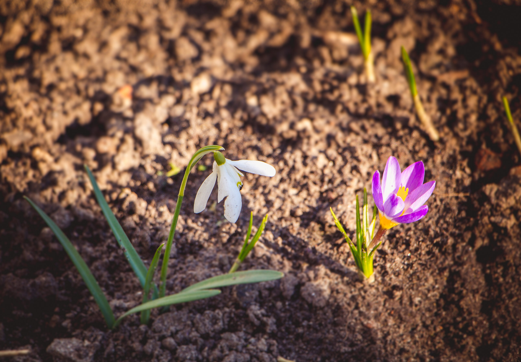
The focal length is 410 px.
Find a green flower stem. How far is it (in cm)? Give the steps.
Position in the image: (178, 210)
Opposite edges: (159, 296), (202, 147)
Size in pixels = √((202 − 159)² + (296 − 147)²) = 155 px
True size ≈ 6.7 cm
Depth = focal length × true size / size in pixels = 410 × 6.7 / 155 = 17.7 cm
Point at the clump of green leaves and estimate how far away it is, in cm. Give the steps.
Position in the image: (139, 264)
Opposite edges: (24, 197), (281, 276)
Size in pixels = √((281 − 24)² + (276 − 197)²) = 269 px
True size ≈ 13.4 cm
Depth = focal length × true size / size in pixels = 410 × 13.4 / 269 = 20.4 cm
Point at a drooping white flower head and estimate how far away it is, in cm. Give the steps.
Position in the image: (229, 183)
Opposite edges: (195, 212), (261, 161)
Size in pixels = √((261 − 195)² + (212 − 161)²) = 83 px
True size ≈ 3.5 cm
Depth = focal length × true size / size in pixels = 410 × 3.5 / 83 = 17.3 cm
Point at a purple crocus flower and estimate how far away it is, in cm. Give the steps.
Position in the image: (401, 193)
Opposite edges: (390, 228), (413, 163)
Size in pixels = √((413 − 390)² + (228 − 163)²) = 69 px
True size ≈ 3.3 cm
Depth = focal length × true size / size in pixels = 410 × 3.3 / 69 = 19.6 cm
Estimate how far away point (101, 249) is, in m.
0.248
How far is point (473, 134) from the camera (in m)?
0.277
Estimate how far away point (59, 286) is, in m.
0.231
